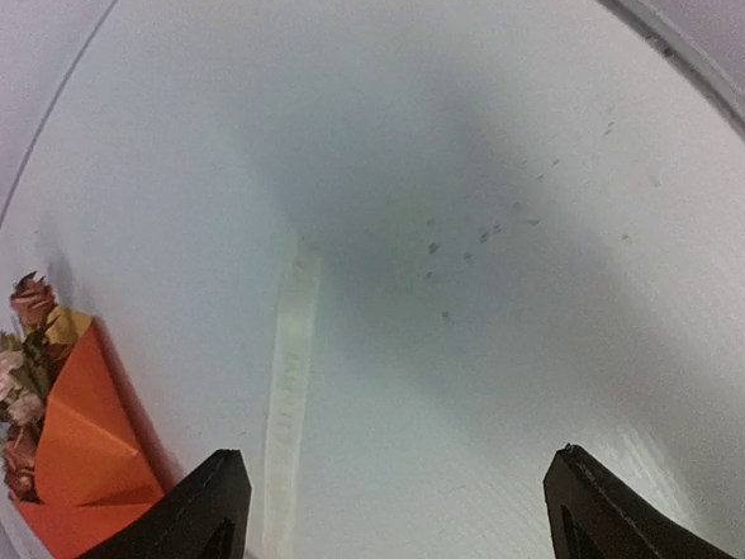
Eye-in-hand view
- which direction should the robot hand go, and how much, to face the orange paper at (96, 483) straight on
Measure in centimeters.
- left by 23.7 centimetres and down by 18.6 centimetres
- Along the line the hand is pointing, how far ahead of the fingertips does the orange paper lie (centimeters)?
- 8.8 centimetres
